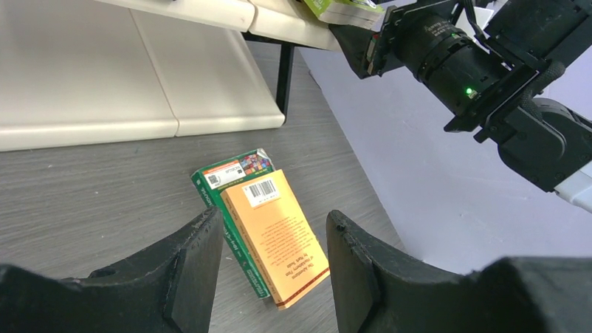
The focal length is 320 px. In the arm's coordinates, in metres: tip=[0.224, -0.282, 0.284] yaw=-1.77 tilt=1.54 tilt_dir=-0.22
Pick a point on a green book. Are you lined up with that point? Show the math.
Green book: at (215, 177)
Where the gripper would land if lowered straight down: (111, 327)
Error right in the image ≈ 0.069 m
Error up in the image ≈ 0.201 m
Image right, in the arm's axes = (cos(yaw), sin(yaw)) = (cos(-1.77), sin(-1.77)) = (-0.198, -0.980)
Image up, in the arm's axes = (-sin(yaw), cos(yaw)) = (0.980, -0.198)
Move = error right * image right + error up * image up = 0.069 * (-0.198, -0.980) + 0.201 * (0.980, -0.198) = (0.183, -0.107) m
Target = tip + move = (0.224, -0.282) + (0.183, -0.107) = (0.407, -0.389) m
Distance to move = sqrt(0.183^2 + (-0.107)^2) = 0.212 m
Lined up (within 0.02 m)? 0.212 >= 0.02, so no
